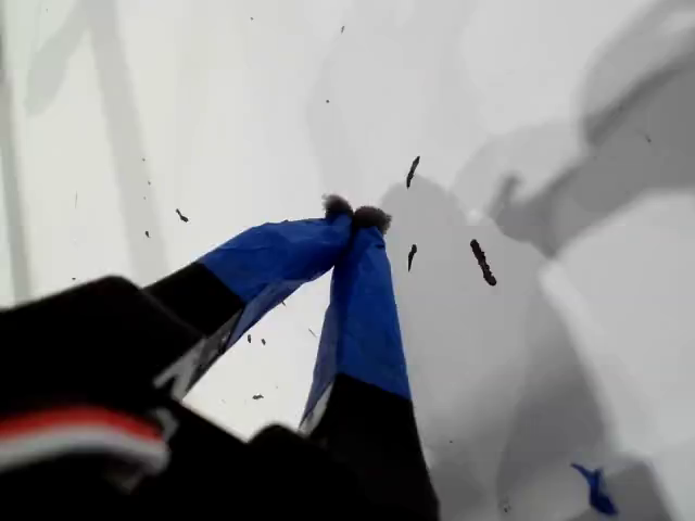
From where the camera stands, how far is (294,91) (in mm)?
205

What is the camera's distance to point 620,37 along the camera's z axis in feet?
0.44

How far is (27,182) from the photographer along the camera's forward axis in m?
0.38

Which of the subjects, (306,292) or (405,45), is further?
(306,292)

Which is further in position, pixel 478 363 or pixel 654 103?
pixel 478 363

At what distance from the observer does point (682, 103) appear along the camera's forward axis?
0.424 ft

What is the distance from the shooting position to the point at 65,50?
32.3 cm

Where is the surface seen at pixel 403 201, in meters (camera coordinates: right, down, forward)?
(0.020, -0.020, 0.178)

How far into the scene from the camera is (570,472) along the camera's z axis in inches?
6.14

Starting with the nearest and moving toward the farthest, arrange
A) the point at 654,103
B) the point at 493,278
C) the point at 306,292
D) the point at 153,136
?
the point at 654,103, the point at 493,278, the point at 306,292, the point at 153,136

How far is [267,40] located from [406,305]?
119mm

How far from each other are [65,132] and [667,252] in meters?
0.33

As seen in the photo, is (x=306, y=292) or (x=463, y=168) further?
(x=306, y=292)

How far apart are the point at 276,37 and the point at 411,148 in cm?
7.8

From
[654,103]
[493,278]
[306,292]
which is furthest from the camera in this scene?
[306,292]

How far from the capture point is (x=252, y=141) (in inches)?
8.79

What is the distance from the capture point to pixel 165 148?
0.27 m

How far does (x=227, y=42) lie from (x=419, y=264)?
0.13m

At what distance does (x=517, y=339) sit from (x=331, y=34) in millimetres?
122

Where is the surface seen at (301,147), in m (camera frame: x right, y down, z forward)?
(-0.016, -0.044, 0.205)

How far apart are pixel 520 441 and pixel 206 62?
7.84 inches

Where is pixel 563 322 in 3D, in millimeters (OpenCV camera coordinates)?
(62, 18, 152)

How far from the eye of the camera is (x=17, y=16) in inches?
14.15
